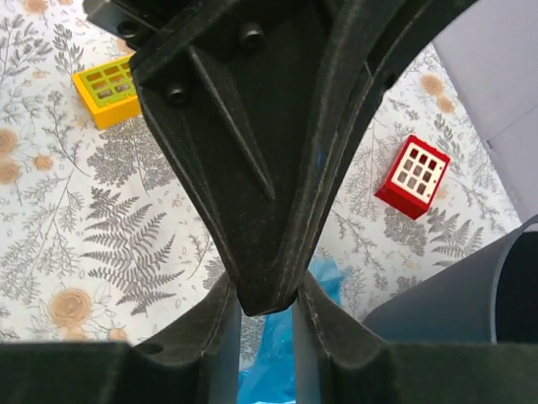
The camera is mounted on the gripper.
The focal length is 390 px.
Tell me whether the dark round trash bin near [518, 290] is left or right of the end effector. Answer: right
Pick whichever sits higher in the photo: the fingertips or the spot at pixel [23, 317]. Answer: the fingertips
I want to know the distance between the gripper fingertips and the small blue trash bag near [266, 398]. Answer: 11.5 inches
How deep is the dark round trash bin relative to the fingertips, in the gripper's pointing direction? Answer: 4.1 inches
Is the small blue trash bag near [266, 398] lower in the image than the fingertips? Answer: yes
